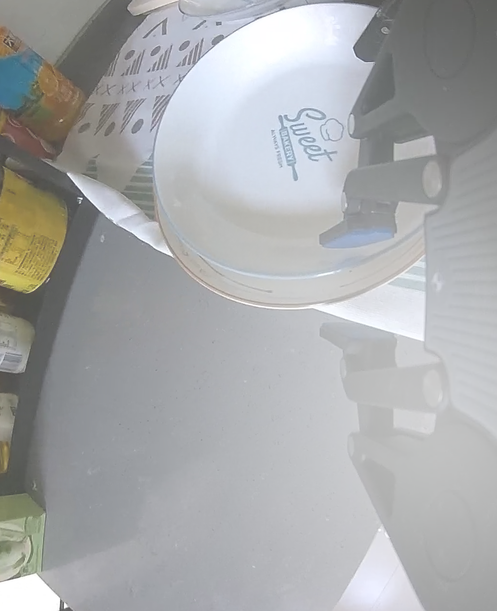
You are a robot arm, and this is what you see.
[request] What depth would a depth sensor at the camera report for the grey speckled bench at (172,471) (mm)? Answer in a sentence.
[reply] The camera sees the grey speckled bench at (172,471) at a depth of 229 millimeters.
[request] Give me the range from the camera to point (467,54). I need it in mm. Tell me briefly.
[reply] Point (467,54) has a depth from the camera of 42 millimeters.
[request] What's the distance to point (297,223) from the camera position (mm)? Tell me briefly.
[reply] The distance between the lens and point (297,223) is 199 millimeters.
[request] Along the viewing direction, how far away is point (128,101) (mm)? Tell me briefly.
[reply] The scene depth at point (128,101) is 335 millimeters.
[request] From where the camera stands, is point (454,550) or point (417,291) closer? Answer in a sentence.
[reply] Of point (417,291) and point (454,550), the one nearer the lens is point (454,550).
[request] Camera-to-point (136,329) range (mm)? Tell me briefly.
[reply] Point (136,329) is at a depth of 265 millimeters.
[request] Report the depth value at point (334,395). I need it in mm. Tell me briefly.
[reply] From the lens, point (334,395) is about 199 millimeters away.
